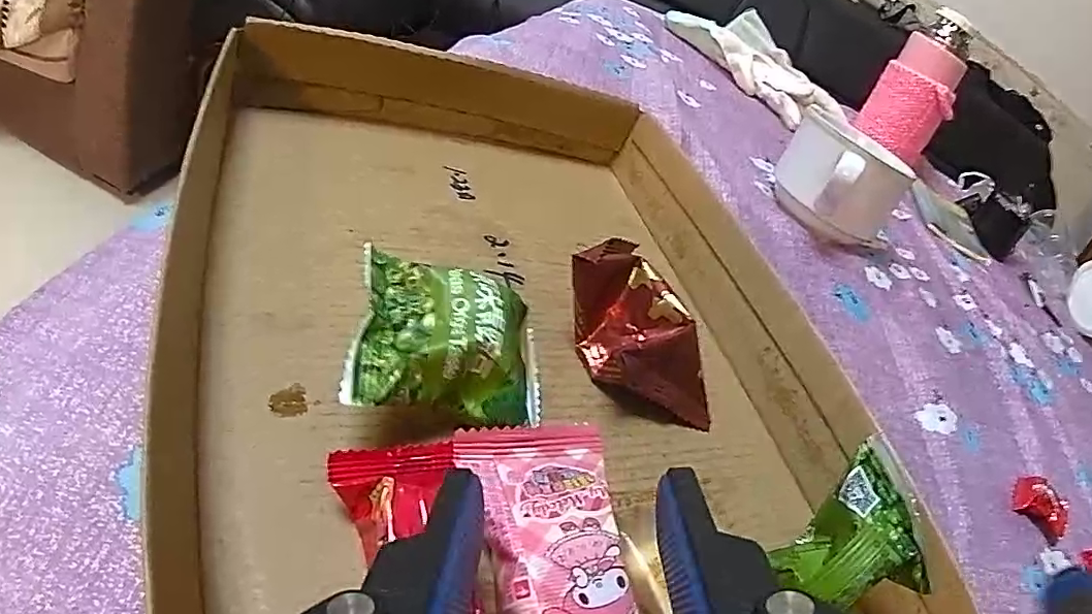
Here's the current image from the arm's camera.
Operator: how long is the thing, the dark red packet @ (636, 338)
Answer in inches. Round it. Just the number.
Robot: 2
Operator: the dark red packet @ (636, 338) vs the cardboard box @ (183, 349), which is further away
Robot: dark red packet
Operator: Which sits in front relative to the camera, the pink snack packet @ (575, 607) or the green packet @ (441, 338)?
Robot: pink snack packet
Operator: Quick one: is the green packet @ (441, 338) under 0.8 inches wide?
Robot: No
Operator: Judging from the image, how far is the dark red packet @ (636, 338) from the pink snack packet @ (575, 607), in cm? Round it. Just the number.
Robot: 9
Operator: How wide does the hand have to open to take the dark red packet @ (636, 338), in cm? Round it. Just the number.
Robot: 4
